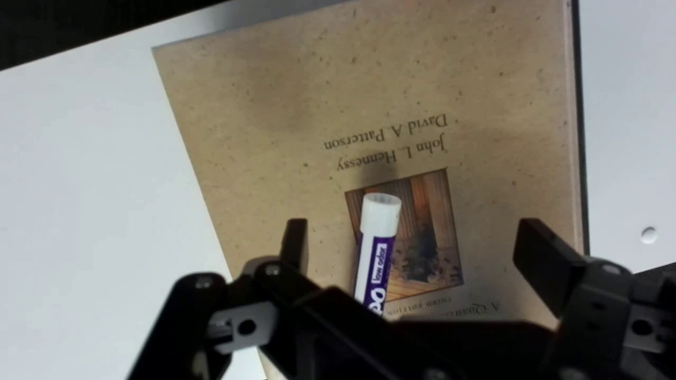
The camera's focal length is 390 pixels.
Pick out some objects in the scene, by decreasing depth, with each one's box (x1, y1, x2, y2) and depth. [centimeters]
1. tan book: [154, 0, 583, 326]; 18.7 cm
2. white and purple marker: [355, 193, 401, 315]; 18.2 cm

